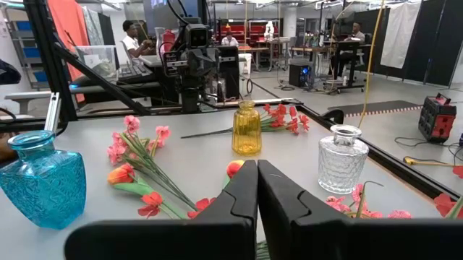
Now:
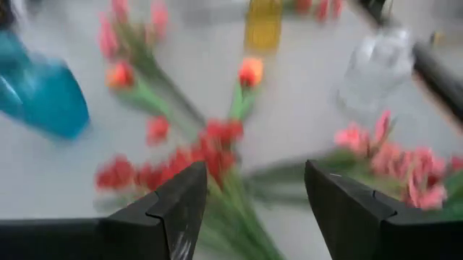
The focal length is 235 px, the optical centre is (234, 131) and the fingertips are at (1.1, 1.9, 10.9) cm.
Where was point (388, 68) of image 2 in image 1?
[349, 149]
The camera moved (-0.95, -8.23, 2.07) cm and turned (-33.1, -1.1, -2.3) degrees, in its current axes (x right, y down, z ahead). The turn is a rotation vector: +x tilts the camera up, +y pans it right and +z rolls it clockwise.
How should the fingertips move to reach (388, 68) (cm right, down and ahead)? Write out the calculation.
Same point in image 1: (349, 149)
Lens distortion: small
Without the rotation = (349, 149) rotated by (33.1, 1.1, 2.3) degrees = (372, 8)
Parallax in y = 8 - 68 = -60 px
Pixels from centre = 8 - 131 = -123 px
Depth = (focal length * move down - pixels from centre * move ahead) / parallax = (235 * (-8.23) - (-123) * 2.07) / (-60) = (-1934.05 - (-254.61)) / (-60) = -1679.44 / (-60) = 28.0 cm
Right of the camera ≈ 18.6 cm
Down from the camera ≈ -7.5 cm
Offset = (right, down, depth) - fingertips = (18.6, -7.5, 28.0) - (1.1, 1.9, 10.9) = (17.5, -9.4, 17.1) cm
Between the fingers? no
